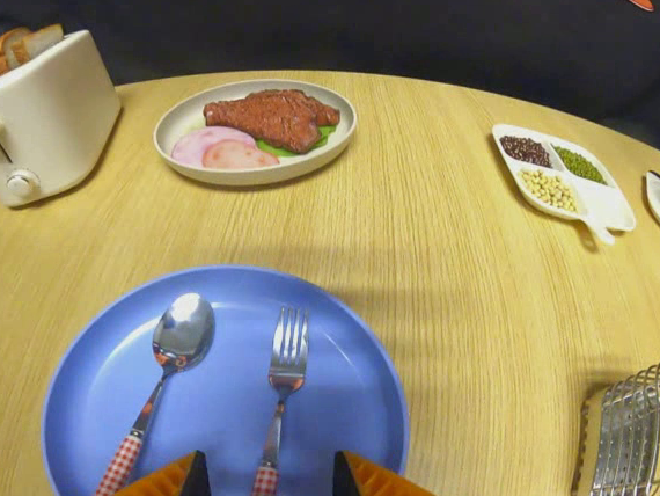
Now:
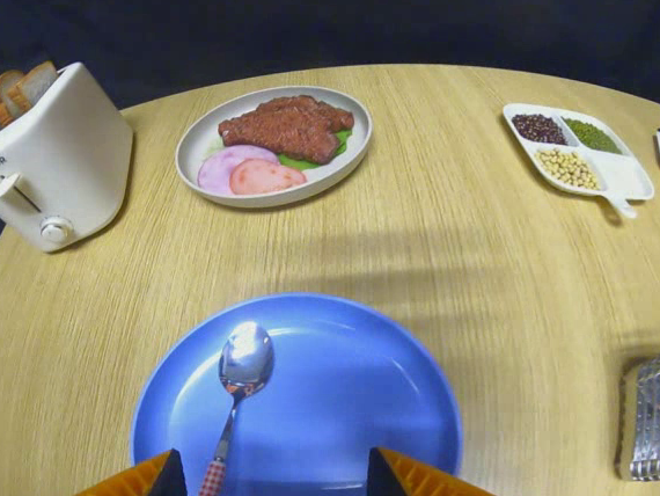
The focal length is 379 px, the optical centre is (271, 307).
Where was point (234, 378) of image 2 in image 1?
[167, 348]
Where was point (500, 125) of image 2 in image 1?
[487, 143]
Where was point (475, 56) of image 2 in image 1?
[476, 81]
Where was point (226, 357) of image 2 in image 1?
[162, 325]
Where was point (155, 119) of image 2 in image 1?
[145, 97]
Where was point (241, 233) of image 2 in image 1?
[204, 207]
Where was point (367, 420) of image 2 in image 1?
[308, 412]
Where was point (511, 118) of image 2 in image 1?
[499, 138]
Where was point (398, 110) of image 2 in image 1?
[386, 116]
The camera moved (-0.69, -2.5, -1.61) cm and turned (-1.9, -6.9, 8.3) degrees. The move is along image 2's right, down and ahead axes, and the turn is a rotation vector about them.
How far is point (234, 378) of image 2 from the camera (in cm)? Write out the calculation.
In image 1: (167, 348)
Lens distortion: too large to triangulate
Depth by eye ≈ 24.6 cm
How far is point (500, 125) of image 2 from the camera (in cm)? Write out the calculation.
In image 1: (487, 143)
Lens distortion: too large to triangulate
Depth by eye ≈ 31.6 cm
